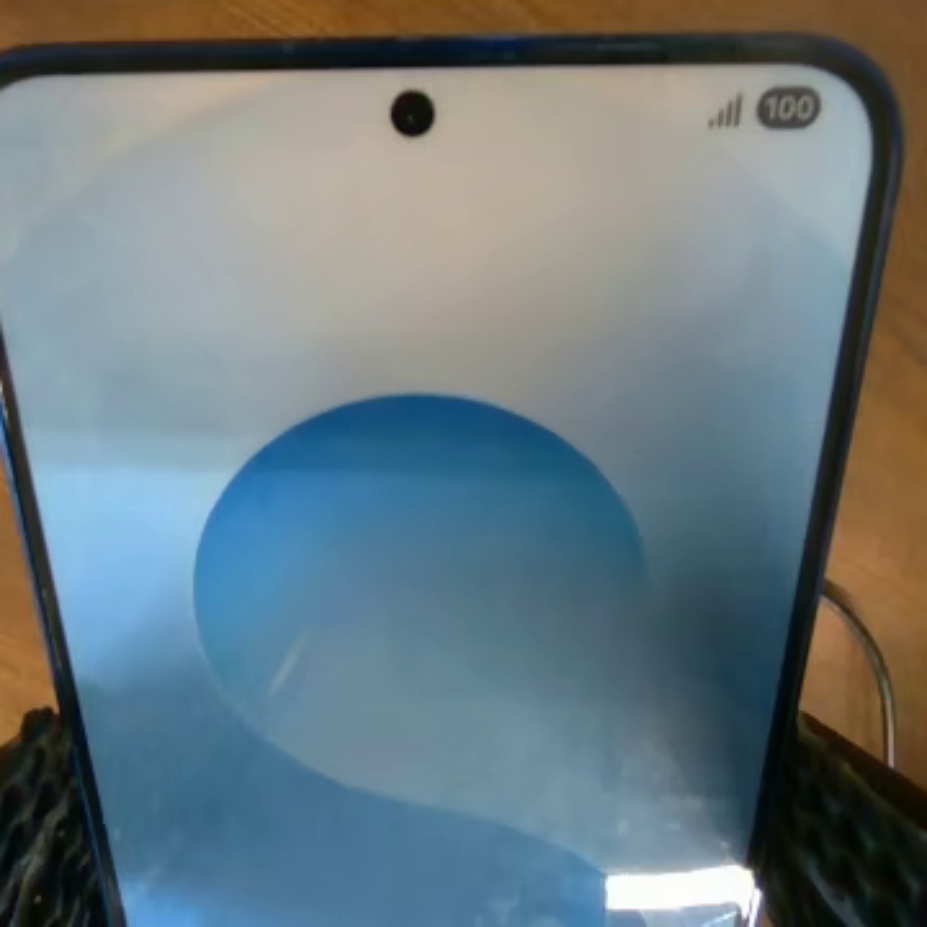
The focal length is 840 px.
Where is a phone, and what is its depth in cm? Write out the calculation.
Pixel: (423, 292)
Opposite edges: (11, 481), (838, 481)
Size in the image = 838 - 11 = 827 px
Real size: about 7.6 cm
Distance from the camera = focal length * real size / size in the image = 840 * 7.6 / 827 = 7.7 cm
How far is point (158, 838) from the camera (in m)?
0.091
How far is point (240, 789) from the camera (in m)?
0.089
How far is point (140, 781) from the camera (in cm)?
8.8
